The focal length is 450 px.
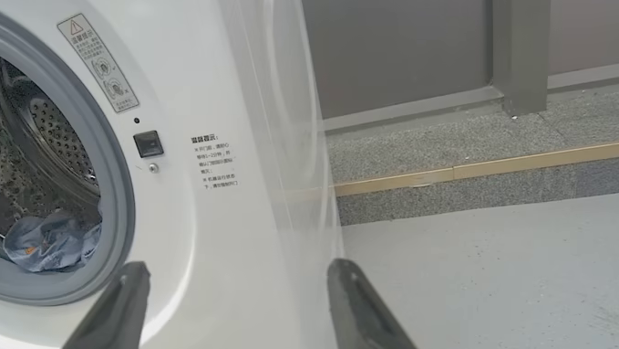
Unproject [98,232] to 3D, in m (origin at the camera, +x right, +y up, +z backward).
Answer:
(-0.273, -0.074, -0.545)

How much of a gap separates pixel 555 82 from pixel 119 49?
1.163m

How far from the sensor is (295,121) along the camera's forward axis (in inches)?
22.10

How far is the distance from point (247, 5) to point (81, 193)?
0.628 metres

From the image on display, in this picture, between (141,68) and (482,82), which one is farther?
(482,82)

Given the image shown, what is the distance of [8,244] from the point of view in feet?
1.763

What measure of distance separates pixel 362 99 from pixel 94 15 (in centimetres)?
99.3

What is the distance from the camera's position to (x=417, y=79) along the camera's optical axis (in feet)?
4.116

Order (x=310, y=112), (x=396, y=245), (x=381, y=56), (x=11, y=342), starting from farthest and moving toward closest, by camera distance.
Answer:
(x=381, y=56)
(x=396, y=245)
(x=310, y=112)
(x=11, y=342)

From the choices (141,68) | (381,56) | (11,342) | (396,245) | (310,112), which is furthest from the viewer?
(381,56)

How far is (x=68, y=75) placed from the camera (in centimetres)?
36.9

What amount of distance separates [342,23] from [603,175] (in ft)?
2.229

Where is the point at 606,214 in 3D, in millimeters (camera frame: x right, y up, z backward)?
(596, -83, -994)

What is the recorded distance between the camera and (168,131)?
38.3 cm

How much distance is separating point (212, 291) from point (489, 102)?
1.058m

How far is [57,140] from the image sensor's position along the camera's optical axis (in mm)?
796

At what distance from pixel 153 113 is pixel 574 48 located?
1155 millimetres

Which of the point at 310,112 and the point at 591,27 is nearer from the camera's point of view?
the point at 310,112

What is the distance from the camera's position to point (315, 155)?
69.1 centimetres

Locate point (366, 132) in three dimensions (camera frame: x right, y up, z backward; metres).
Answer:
(0.150, 0.113, -1.293)

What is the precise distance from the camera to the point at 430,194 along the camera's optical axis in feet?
3.578

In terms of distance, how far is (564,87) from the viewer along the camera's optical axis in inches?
48.25

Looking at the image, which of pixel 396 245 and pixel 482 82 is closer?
pixel 396 245
